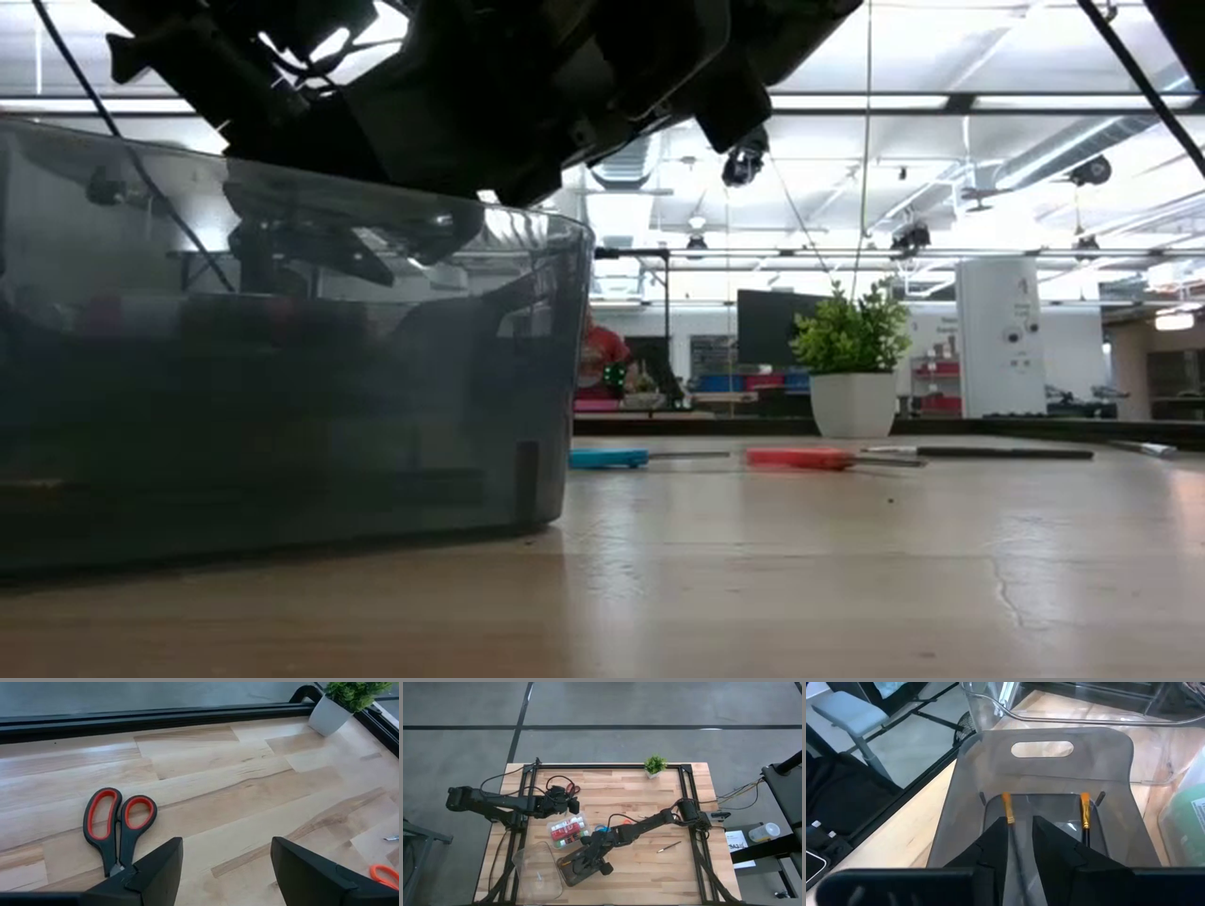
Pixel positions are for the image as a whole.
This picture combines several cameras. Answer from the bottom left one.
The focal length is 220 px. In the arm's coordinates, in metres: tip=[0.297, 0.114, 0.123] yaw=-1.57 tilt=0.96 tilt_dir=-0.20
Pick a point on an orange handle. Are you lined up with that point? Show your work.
Orange handle: pixel (388, 878)
Going straight down, the gripper lands at: (180, 899)
Gap right in the picture ≈ 0.292 m
Gap up in the picture ≈ 0.041 m
Picture right, in the arm's axes = (cos(yaw), sin(yaw)) = (cos(-1.57), sin(-1.57)) = (0.001, -1.000)
Picture up, in the arm's axes = (-sin(yaw), cos(yaw)) = (1.000, 0.001)
Move = gap right × picture right + gap up × picture up = 0.292 × (0.001, -1.000) + 0.041 × (1.000, 0.001) = (0.041, -0.292) m
Target = tip + move = (0.297, 0.114) + (0.041, -0.292) = (0.338, -0.178) m
Length of the move = √(0.041² + (-0.292)²) = 0.295 m
Lined up (within 0.02 m)? 0.295 ≥ 0.02, so no
